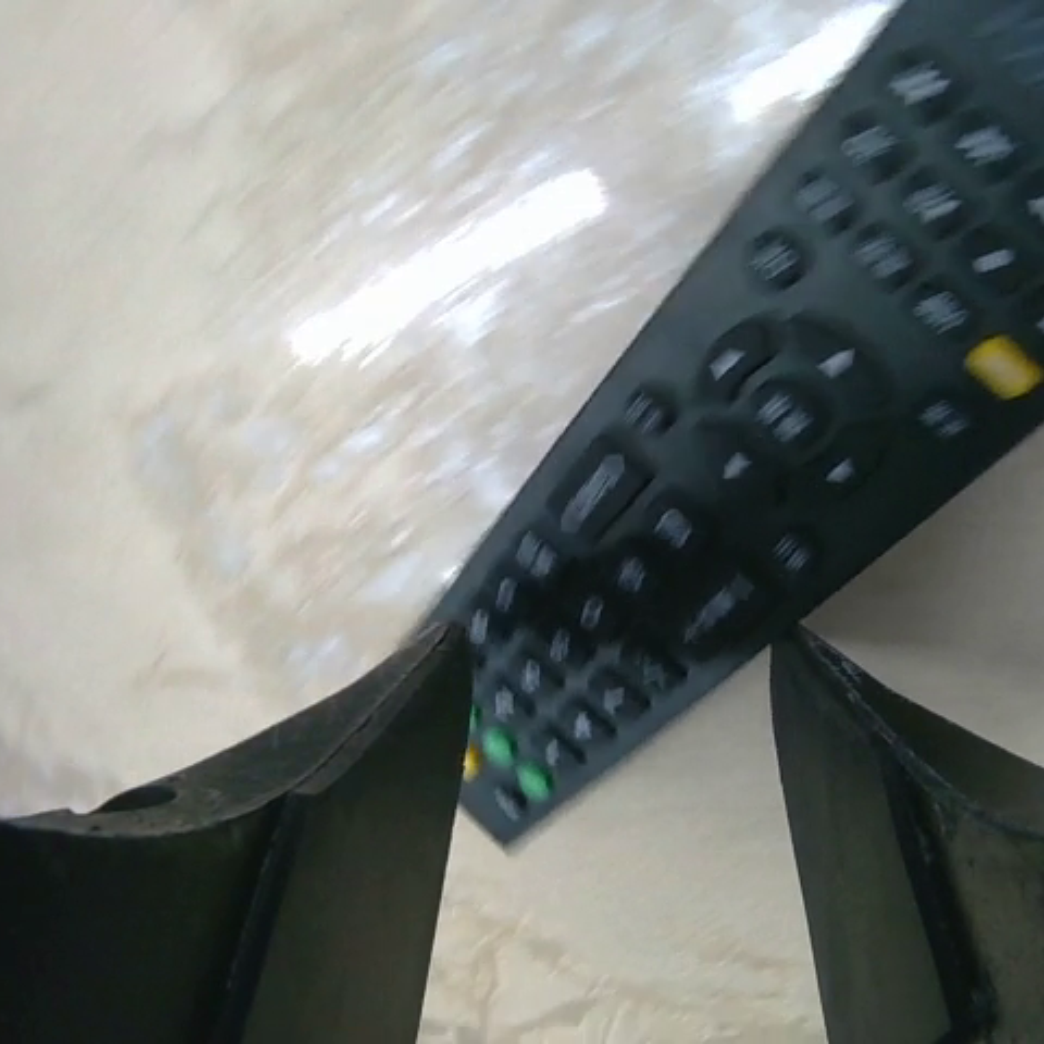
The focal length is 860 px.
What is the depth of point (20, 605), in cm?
23.9
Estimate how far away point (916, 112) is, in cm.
9.8
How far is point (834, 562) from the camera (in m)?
0.13
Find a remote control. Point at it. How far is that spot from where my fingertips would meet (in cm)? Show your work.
Where the fingertips would meet: pixel (618, 638), depth ≈ 14.9 cm
Remote control: pixel (1027, 175), depth ≈ 9.6 cm
Forward = object depth - fingertip depth = 9.6 - 14.9 = -5.3 cm
Right of the fingertips ≈ 4.7 cm
Down from the fingertips ≈ -5.8 cm
Distance = sqrt(forward^2 + right^2 + down^2) = sqrt((-5.3)^2 + 4.7^2 + (-5.8)^2) = 9.2 cm
